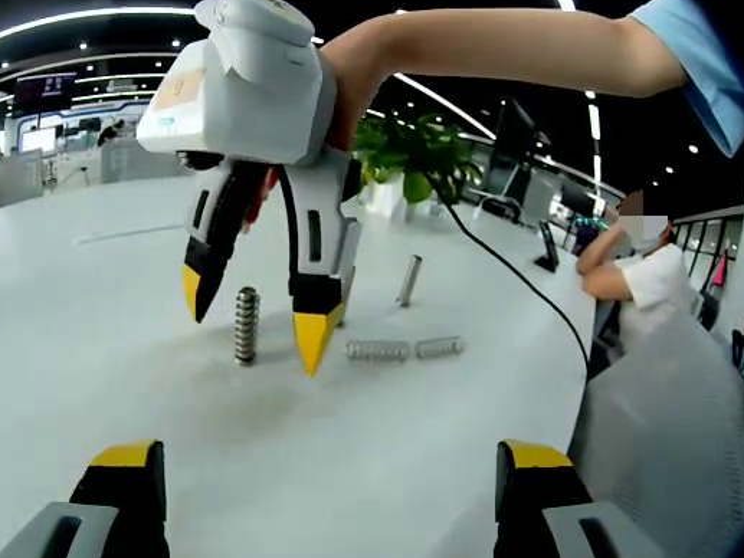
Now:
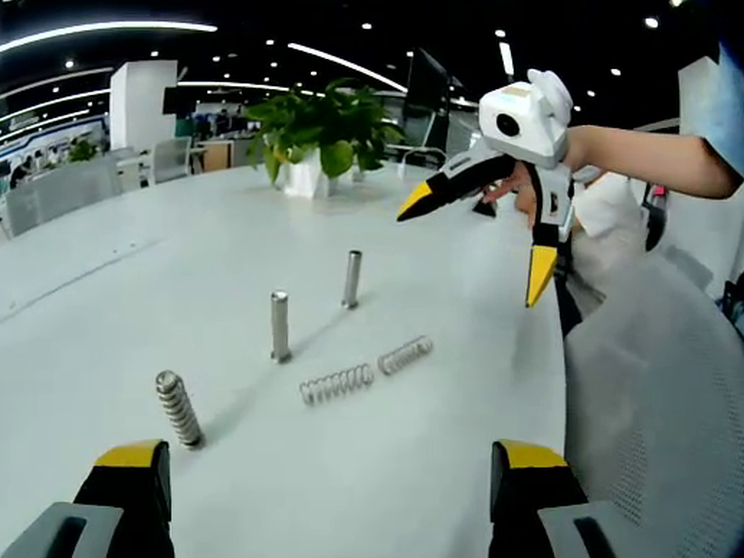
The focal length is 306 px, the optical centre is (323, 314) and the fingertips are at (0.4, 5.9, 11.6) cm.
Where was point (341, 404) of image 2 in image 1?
[377, 367]
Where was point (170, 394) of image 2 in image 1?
[248, 304]
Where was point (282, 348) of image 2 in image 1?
[338, 318]
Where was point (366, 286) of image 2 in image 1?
[420, 293]
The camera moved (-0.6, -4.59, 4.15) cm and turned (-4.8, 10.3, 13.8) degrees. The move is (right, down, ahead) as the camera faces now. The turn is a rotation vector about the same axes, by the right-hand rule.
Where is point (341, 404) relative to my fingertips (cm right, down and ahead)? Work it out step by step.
In image 1: (377, 367)
Lens distortion: small
With the camera's turn undone = (377, 367) rotated by (4.8, -10.3, -13.8) degrees = (329, 333)
Disparity in y = 333 - 404 = -71 px
Pixels from centre = 333 - 314 = 19 px
Depth = (focal length · move down - pixels from centre · move ahead) / disparity = (306 · (-4.59) - 19 · 4.15) / (-71) = (-1404.54 - 78.85) / (-71) = -1483.39 / (-71) = 20.9 cm
Right of the camera ≈ 1.3 cm
Down from the camera ≈ 6.3 cm
From the fingertips = (right, down, depth) - fingertips = (1.3, 6.3, 20.9) - (0.4, 5.9, 11.6) = (0.9, 0.4, 9.3) cm
Would the fingertips close on that exact spot? no
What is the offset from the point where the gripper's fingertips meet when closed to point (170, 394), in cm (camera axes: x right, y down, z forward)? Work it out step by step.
In image 1: (248, 304)
Lens distortion: too large to triangulate
Depth ≈ 13.7 cm
Right of the camera ≈ -7.7 cm
Down from the camera ≈ 4.0 cm
From the fingertips = (right, down, depth) - fingertips = (-7.7, 4.0, 13.7) - (0.4, 5.9, 11.6) = (-8.1, -1.9, 2.1) cm
Would the fingertips close on that exact spot? no
